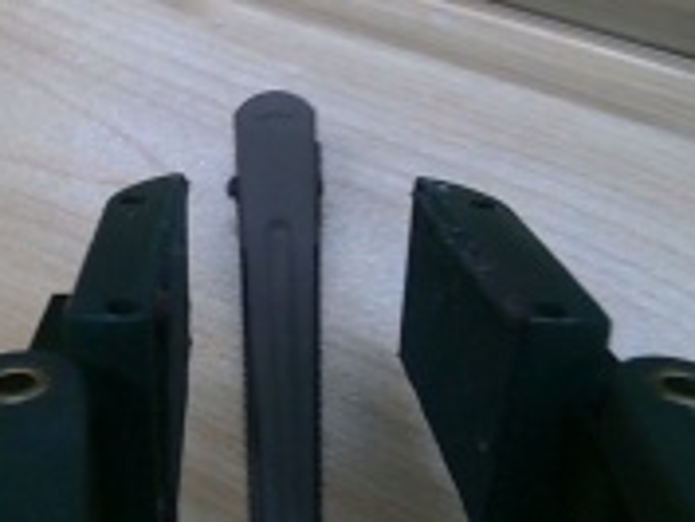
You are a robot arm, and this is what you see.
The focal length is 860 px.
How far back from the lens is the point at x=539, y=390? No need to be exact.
8 cm.
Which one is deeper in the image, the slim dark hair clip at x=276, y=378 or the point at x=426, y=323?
The slim dark hair clip at x=276, y=378.
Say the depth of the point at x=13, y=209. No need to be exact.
13 cm.
